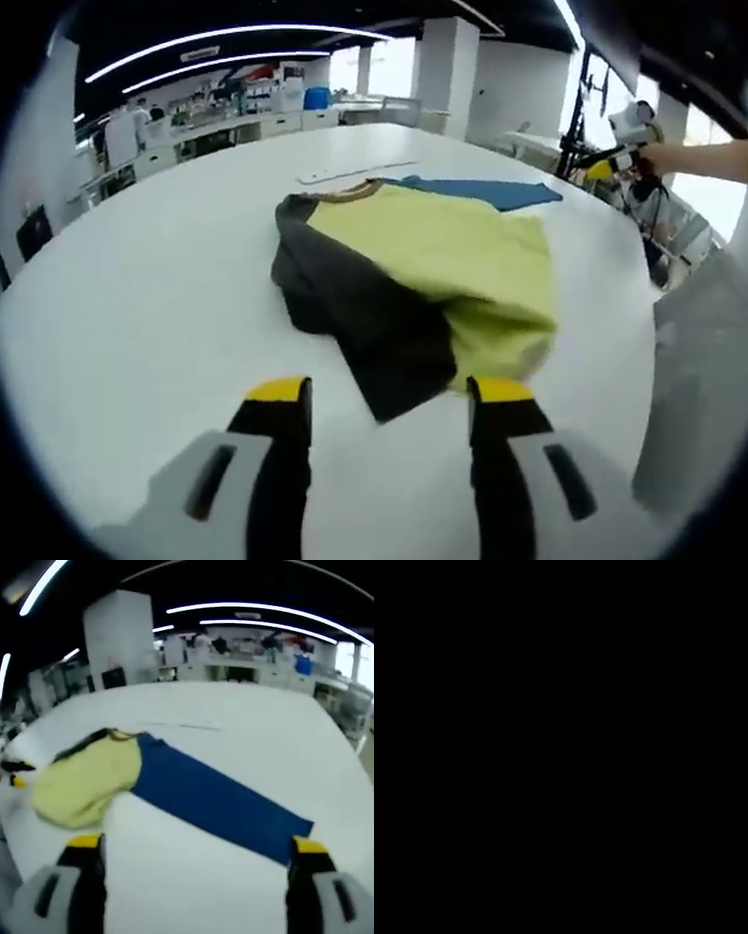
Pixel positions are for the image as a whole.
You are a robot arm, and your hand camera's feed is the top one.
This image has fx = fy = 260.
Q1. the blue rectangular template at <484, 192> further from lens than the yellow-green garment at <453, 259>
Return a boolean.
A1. true

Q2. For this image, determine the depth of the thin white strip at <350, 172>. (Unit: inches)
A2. Around 19.1in.

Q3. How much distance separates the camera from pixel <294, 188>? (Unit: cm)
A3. Looks like 42.3cm.

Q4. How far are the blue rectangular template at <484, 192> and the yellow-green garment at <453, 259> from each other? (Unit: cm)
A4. Somewhere around 26.2cm.

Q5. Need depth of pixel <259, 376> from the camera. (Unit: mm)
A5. Somewhere near 163mm.

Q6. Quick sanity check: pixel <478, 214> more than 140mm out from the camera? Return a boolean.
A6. true

